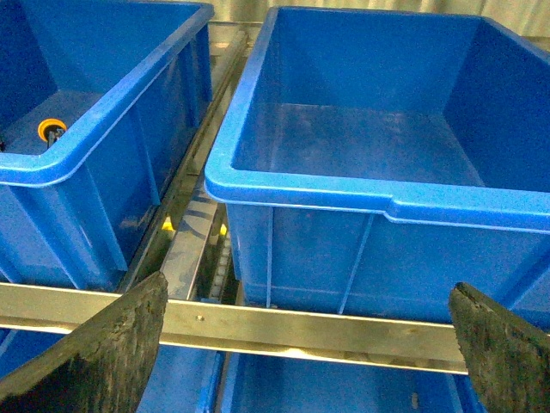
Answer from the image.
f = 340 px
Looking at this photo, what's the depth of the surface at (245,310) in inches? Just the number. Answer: 11.7
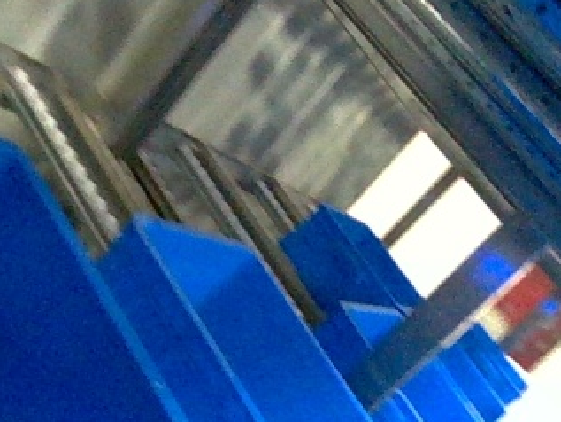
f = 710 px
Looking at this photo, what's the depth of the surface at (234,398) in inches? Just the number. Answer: 26.3
